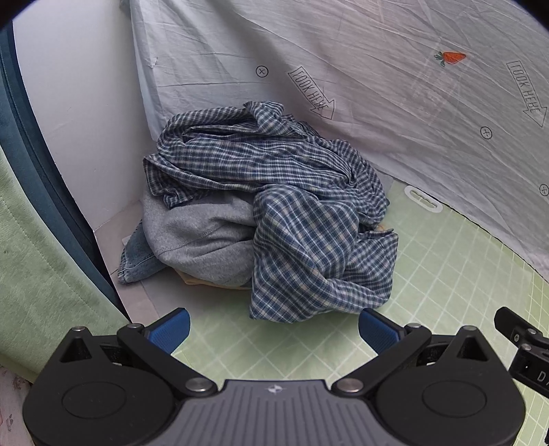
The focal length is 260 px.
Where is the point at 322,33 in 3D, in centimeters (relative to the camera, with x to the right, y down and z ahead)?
(8.8, -42.7, 36.3)

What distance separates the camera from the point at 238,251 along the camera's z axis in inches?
11.38

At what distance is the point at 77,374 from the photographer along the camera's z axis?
5.2cm

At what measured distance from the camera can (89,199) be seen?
0.41 m

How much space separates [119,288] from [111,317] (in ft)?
0.30

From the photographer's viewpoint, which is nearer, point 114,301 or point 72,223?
point 114,301

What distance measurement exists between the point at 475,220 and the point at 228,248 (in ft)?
1.68

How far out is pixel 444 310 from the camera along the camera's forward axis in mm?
320

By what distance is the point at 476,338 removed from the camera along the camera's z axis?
71 mm

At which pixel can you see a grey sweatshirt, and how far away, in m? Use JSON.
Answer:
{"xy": [199, 240], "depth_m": 0.300}

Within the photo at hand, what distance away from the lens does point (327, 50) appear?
39.0 centimetres

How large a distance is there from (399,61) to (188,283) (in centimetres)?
56.9

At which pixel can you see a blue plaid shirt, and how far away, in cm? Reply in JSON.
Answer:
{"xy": [292, 206], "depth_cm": 23.2}

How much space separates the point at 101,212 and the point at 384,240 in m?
0.53

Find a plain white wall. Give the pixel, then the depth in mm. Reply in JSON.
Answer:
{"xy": [79, 120], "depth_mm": 307}

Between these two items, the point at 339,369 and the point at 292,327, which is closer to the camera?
the point at 339,369

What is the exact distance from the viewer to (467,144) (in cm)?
39.5

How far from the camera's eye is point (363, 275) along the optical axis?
290 mm

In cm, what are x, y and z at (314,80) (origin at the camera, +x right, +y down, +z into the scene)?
(7.5, -34.6, 43.2)

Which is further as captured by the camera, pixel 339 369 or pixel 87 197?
pixel 87 197
